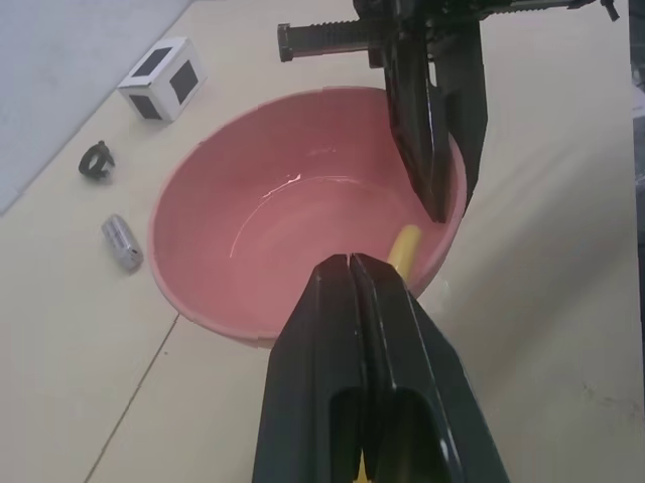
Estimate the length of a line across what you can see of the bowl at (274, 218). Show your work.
Physical span ≈ 12.4 cm
Opposite edges: (149, 255), (462, 163)
Span in the image = √((462 - 149)² + (255 - 163)²) = 326 px
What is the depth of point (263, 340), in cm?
11.9
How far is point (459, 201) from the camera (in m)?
0.13
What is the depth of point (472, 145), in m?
0.15
